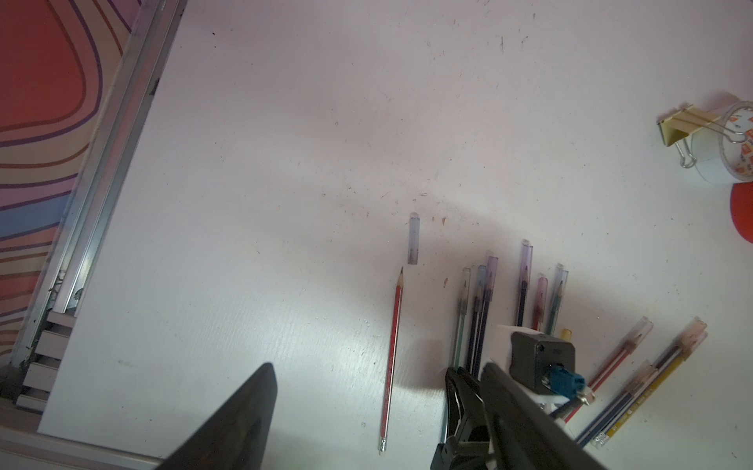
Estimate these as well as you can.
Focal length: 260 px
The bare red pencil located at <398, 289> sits 0.185 meters from the gripper's fingertips.
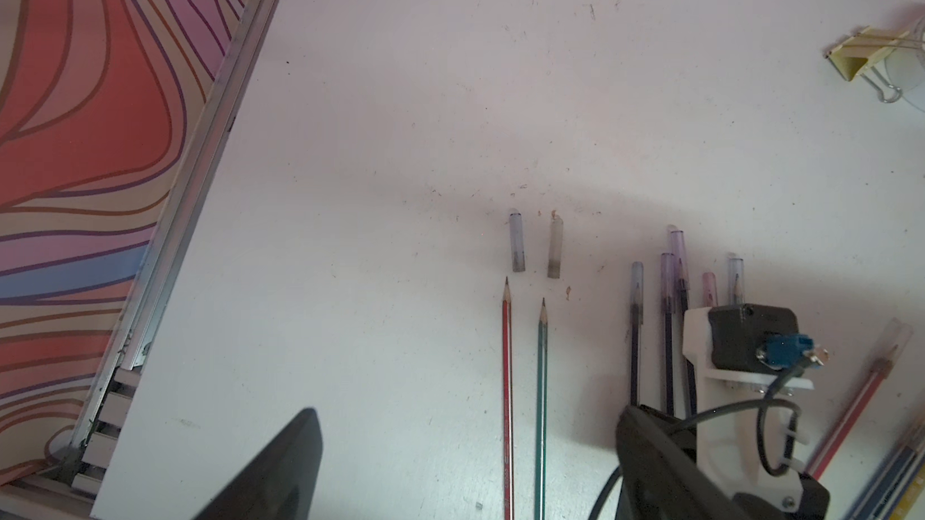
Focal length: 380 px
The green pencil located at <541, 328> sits 0.223 meters from the gripper's fingertips.
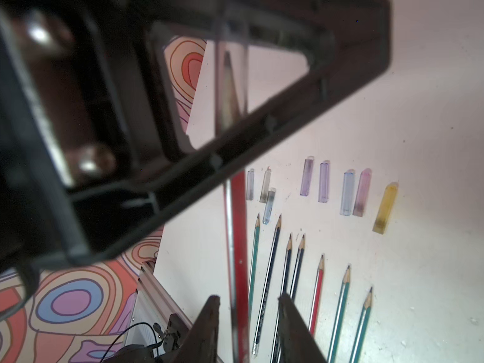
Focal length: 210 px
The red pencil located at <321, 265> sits 0.187 meters from the gripper's fingertips.
